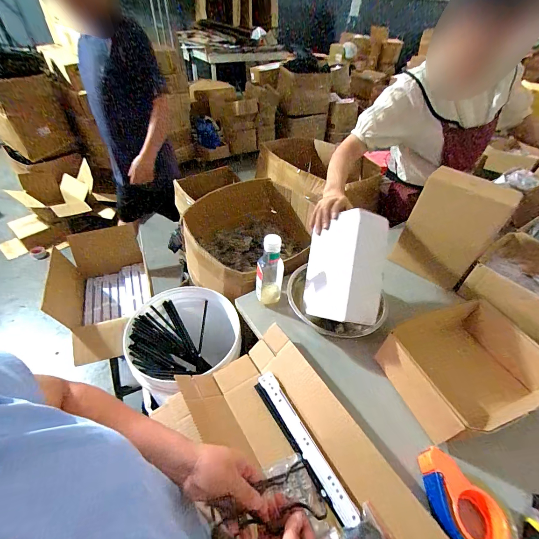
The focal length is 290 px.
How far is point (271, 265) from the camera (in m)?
0.695
